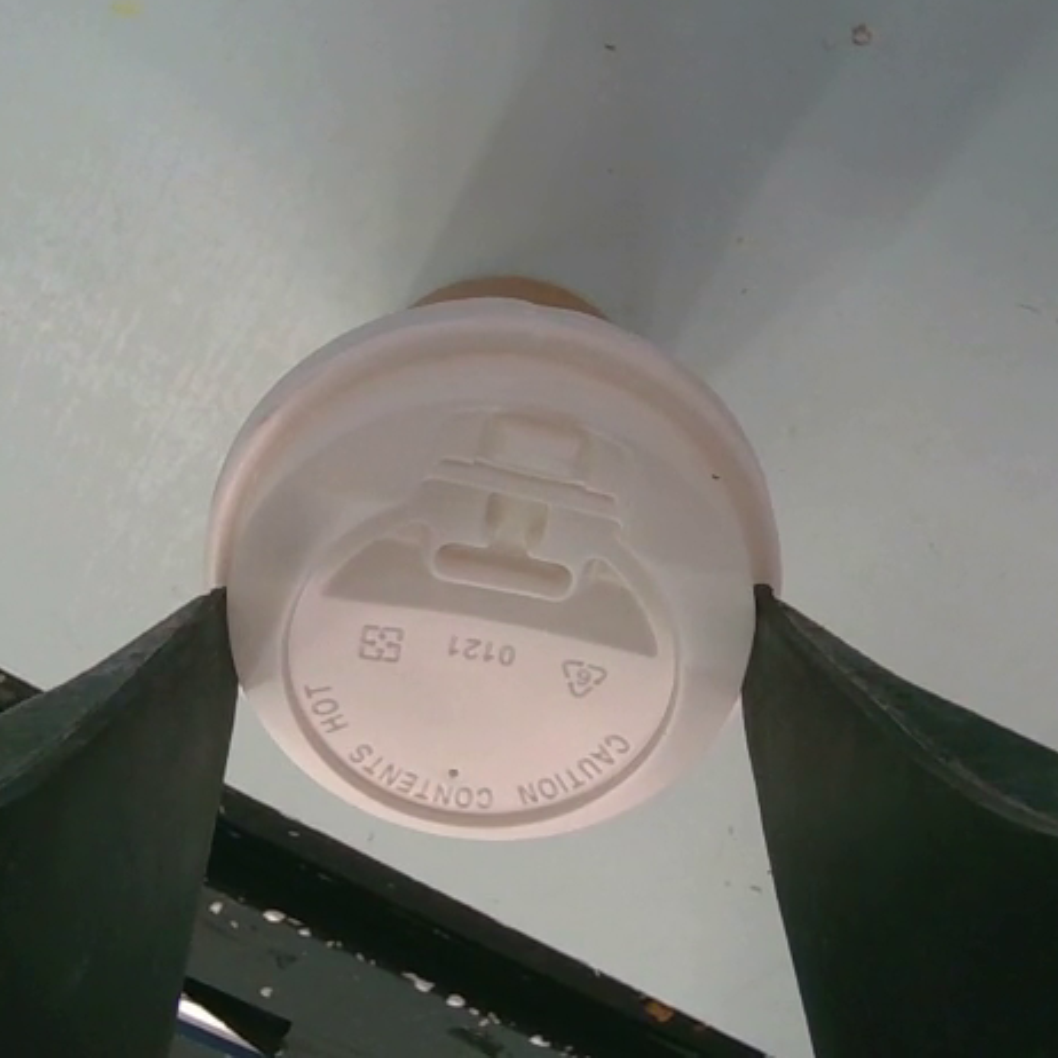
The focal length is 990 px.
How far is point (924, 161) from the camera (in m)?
0.214
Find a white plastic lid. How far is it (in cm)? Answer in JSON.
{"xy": [495, 553], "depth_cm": 14.2}
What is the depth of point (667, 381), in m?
0.138
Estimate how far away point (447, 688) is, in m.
0.148
